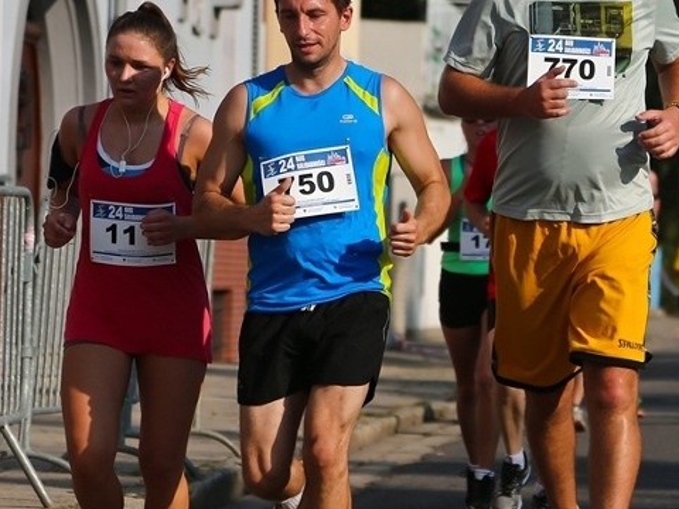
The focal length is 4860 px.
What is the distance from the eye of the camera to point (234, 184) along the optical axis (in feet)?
46.7

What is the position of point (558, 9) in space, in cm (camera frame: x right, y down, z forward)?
(69, -77, 1523)

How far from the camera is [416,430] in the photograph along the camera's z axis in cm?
3402

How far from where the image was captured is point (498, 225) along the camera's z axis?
51.1 ft

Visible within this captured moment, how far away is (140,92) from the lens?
48.4 ft

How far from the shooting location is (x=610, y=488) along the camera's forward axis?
49.0 feet

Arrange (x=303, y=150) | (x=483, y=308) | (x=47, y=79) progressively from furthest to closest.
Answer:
(x=47, y=79) → (x=483, y=308) → (x=303, y=150)

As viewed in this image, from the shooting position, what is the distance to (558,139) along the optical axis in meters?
15.1

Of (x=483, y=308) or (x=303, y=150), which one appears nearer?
(x=303, y=150)

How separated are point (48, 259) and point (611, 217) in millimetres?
5747

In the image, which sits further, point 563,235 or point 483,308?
point 483,308

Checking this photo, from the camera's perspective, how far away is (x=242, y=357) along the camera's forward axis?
14.2 meters

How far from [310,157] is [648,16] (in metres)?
1.84

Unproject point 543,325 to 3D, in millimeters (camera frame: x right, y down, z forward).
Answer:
(647, 226, 15380)

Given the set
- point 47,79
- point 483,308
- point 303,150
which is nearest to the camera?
point 303,150

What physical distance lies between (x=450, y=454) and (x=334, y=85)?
1557 centimetres

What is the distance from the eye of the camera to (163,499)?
1476cm

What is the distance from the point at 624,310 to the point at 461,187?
7.51 meters

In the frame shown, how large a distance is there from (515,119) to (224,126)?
141 cm

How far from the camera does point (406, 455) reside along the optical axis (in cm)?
2934

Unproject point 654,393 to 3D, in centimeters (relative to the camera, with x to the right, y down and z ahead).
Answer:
(301, 133, 4651)

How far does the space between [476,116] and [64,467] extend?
20.3 ft

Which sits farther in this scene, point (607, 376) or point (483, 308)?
point (483, 308)
